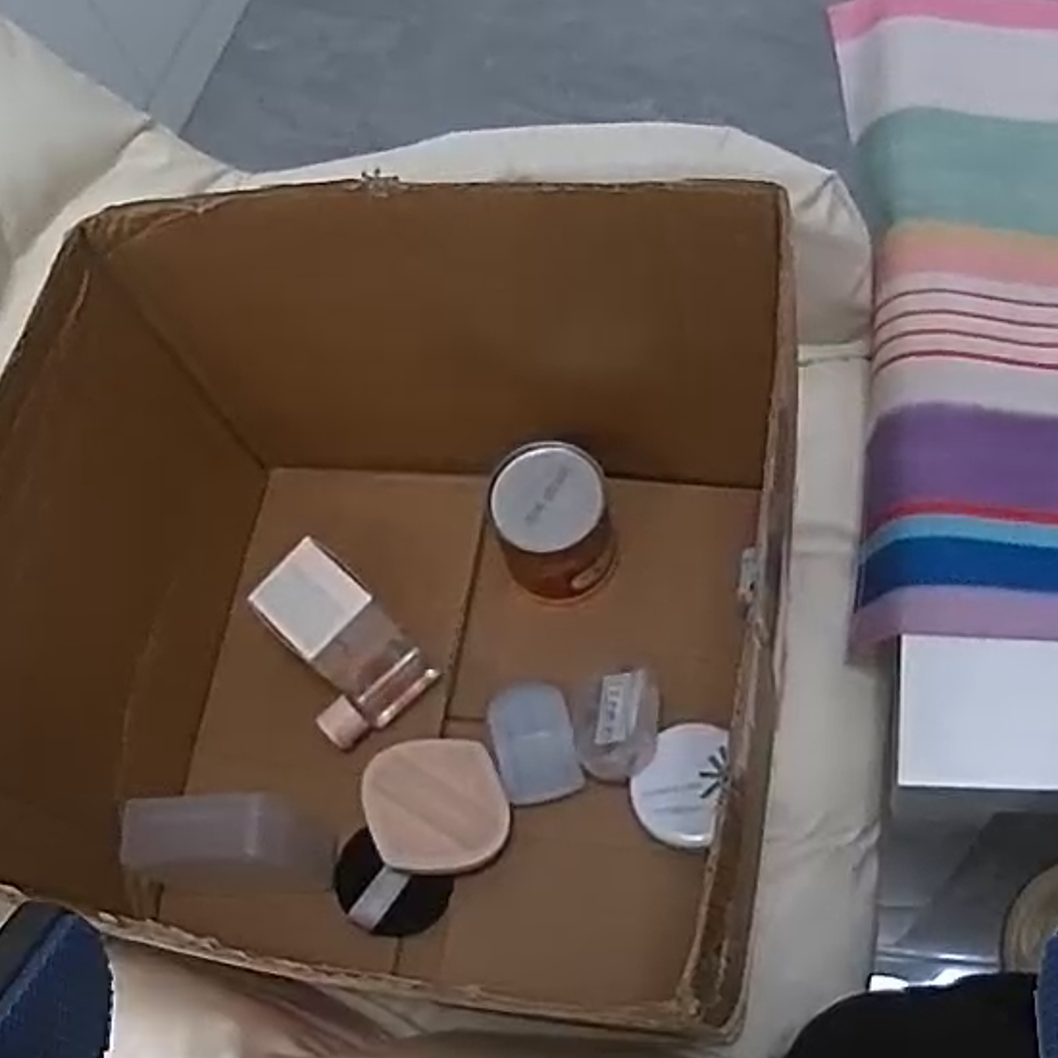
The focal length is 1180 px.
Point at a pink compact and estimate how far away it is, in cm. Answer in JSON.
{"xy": [437, 801], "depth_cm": 50.8}
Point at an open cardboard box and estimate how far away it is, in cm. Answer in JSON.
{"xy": [383, 293], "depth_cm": 46.8}
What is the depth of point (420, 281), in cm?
45.9
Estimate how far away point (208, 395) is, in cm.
56.1
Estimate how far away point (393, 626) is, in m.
0.547
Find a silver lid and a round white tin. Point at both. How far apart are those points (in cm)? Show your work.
Silver lid: pixel (553, 522), depth ~ 51.2 cm
Round white tin: pixel (683, 783), depth ~ 50.1 cm
Gap in the image plane ~ 12.6 cm
Depth gap = 51.2 - 50.1 = 1.1 cm
Distance = sqrt(gap in the image plane**2 + depth gap**2) = sqrt(12.6**2 + 1.1**2) = 12.6 cm
